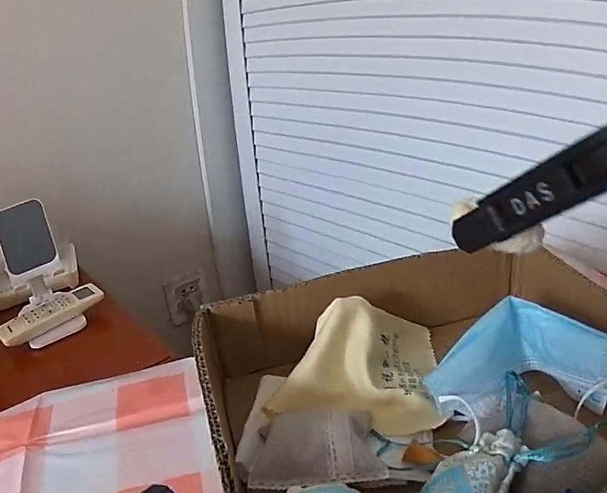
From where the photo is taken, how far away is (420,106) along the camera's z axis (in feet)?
2.192

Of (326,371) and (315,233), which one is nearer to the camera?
(326,371)

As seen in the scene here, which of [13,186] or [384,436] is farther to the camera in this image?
[13,186]

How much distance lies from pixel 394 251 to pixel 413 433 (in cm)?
49.1

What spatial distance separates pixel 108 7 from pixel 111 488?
752 millimetres

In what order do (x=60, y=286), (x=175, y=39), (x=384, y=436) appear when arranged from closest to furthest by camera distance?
(x=384, y=436)
(x=60, y=286)
(x=175, y=39)

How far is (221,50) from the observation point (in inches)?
37.31

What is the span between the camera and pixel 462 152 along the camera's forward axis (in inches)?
25.22

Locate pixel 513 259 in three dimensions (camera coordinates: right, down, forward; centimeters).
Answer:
(16.3, 0.7, 43.5)

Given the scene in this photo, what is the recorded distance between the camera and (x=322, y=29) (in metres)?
0.759

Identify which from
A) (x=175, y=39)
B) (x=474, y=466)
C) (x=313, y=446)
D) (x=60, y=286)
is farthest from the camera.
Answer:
(x=175, y=39)

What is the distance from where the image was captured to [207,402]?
0.950ft

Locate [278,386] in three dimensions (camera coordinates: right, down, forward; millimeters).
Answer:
(-16, 83, 340)

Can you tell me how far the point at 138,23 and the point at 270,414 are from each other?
0.751m

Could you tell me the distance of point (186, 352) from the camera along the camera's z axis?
3.579ft

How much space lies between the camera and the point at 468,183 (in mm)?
645

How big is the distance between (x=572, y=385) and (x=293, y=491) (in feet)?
0.624

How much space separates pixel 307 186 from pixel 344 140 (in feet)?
0.407

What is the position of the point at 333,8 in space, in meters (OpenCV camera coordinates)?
(0.032, -0.320, 0.728)

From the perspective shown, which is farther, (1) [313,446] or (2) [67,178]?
(2) [67,178]

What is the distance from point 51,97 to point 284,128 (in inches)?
14.49

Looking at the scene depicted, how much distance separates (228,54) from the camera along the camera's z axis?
37.23 inches

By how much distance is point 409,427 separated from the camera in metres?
0.314
